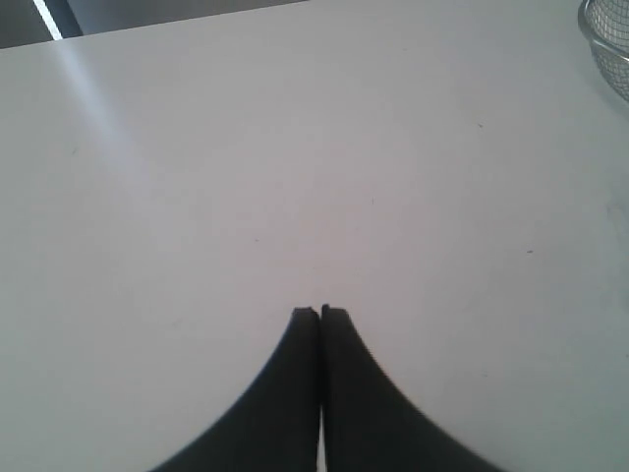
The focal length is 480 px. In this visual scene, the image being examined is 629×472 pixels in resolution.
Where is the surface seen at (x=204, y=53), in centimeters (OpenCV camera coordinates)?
(-13.4, -19.9, 60.1)

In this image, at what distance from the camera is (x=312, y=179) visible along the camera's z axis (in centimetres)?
37.2

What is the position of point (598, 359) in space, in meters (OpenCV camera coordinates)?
(0.138, 0.070, 0.236)

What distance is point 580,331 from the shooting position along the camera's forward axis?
0.248 m

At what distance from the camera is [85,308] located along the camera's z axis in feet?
0.987

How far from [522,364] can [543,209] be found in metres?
0.118

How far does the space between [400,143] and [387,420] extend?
33.9 cm

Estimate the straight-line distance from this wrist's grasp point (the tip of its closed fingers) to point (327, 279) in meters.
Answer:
0.175

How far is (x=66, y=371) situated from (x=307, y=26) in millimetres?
505

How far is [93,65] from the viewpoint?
0.615 m

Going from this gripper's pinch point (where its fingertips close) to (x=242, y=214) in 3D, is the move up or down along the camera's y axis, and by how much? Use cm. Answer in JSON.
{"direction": "up", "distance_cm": 3.1}

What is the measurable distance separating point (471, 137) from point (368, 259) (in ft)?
0.501

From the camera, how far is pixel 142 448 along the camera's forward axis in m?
0.229

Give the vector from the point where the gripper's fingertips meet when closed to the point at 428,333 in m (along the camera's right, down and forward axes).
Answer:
(0.059, 0.032, 0.138)

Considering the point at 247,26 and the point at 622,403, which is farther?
the point at 247,26

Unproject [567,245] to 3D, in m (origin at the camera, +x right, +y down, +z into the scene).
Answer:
(0.152, 0.019, 0.292)

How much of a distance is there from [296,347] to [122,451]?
0.595 feet

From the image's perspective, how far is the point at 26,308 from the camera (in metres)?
0.307

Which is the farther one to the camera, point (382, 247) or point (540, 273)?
point (382, 247)

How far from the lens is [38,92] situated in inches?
22.34

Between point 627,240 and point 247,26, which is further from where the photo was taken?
point 247,26

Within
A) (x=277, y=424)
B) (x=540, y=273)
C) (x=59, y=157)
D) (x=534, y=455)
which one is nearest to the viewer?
(x=277, y=424)

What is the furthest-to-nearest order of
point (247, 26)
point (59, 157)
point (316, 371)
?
point (247, 26)
point (59, 157)
point (316, 371)

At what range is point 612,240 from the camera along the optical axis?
0.951 feet

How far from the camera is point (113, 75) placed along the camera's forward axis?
581mm

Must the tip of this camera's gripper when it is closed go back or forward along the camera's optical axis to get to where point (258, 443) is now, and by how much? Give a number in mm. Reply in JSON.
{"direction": "back", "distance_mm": 55}

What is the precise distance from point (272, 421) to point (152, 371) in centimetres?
21.3
